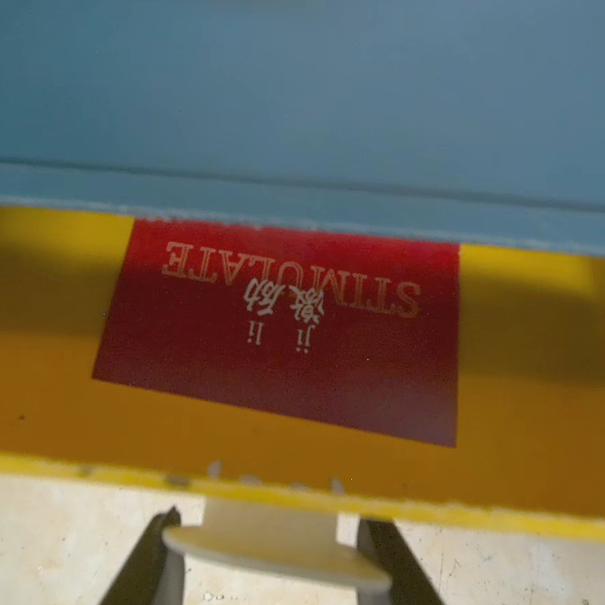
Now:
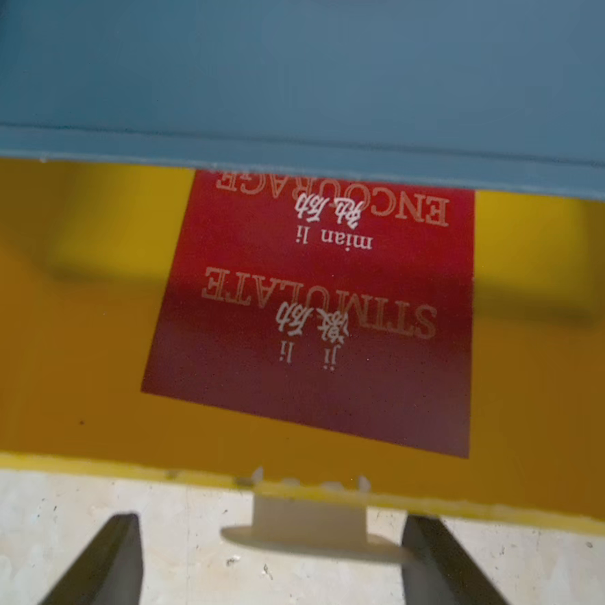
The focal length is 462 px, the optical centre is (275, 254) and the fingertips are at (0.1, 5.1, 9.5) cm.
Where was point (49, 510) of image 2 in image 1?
out of view
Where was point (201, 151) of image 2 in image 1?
[106, 190]
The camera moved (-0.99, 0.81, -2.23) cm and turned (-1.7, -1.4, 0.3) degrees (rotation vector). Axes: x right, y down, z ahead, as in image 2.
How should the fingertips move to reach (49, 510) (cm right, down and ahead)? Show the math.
Match in image 1: out of view, so can't triangulate
Estimated depth: about 26.9 cm
Right of the camera: about -13.2 cm
Down from the camera: about 13.8 cm
From the fingertips = (right, down, depth) - fingertips = (-13.2, 13.8, 26.9) - (0.1, 5.1, 9.5) = (-13.3, 8.7, 17.4) cm
Between the fingers? no
